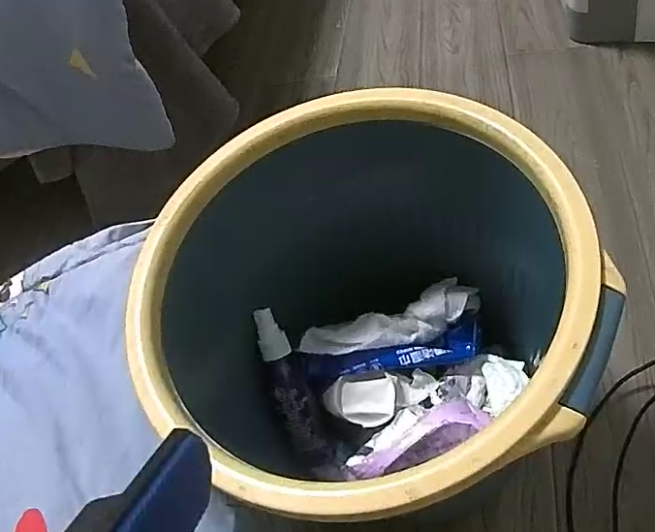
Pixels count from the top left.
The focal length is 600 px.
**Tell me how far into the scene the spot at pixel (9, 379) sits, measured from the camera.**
~374 mm.

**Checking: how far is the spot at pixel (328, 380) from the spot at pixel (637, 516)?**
~280 mm.

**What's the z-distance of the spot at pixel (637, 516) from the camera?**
~413 mm.

